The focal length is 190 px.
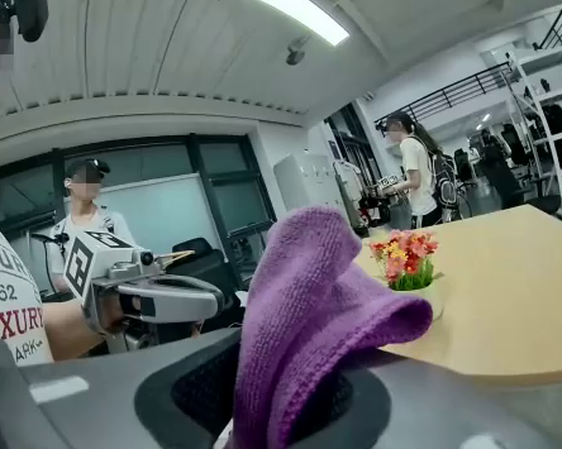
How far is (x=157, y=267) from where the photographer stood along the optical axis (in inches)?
8.75

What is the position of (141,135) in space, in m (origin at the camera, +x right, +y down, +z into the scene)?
(-1.755, -1.161, 1.984)

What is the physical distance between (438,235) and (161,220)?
2.555 m

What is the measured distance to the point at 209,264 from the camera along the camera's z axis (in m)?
1.662

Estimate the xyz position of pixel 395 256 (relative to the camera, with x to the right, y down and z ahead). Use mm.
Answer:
(232, 61, 356)

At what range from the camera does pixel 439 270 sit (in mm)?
530

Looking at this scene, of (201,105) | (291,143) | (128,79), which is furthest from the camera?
(291,143)

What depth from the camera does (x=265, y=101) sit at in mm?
2845

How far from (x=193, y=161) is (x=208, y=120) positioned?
60.2 centimetres

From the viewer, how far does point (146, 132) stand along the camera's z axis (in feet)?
6.443

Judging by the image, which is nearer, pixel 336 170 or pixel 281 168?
pixel 281 168

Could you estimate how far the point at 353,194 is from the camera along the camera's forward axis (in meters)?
3.777

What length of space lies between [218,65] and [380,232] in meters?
2.364

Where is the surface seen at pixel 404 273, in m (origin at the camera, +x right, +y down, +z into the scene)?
(0.255, 0.098, 0.353)

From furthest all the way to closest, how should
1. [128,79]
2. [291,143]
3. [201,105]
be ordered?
[291,143]
[201,105]
[128,79]

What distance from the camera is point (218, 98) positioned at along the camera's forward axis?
234.5cm

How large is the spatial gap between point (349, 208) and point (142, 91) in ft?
12.014

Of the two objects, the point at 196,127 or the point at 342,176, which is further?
the point at 342,176

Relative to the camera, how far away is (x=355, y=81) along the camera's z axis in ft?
9.048

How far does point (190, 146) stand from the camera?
249.2 cm

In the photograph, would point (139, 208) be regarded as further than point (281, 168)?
No

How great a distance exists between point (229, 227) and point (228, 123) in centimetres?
151.6

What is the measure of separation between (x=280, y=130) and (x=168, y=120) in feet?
6.231
